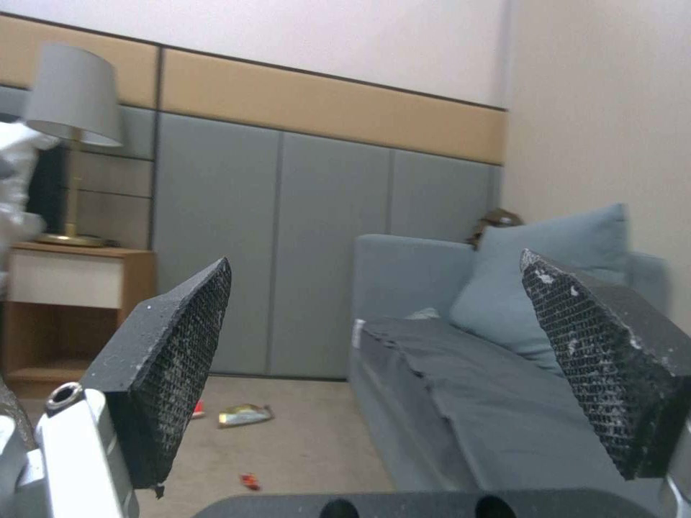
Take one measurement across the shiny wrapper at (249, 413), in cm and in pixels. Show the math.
True span ≈ 20.2 cm
Opposite edges: (218, 419), (271, 410)
Span in pixels = √((271 − 218)² + (419 − 410)²) = 54 px
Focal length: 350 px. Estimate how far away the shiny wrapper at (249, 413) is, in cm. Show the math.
Distance = focal length × true span / span in pixels = 350 × 20.2 / 54 = 130.9 cm
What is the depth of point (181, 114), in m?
1.583
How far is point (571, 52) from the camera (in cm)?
143.1
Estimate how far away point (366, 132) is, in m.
1.738
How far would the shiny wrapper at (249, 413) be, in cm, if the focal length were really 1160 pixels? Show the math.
Distance = focal length × true span / span in pixels = 1160 × 20.2 / 54 = 433.9 cm
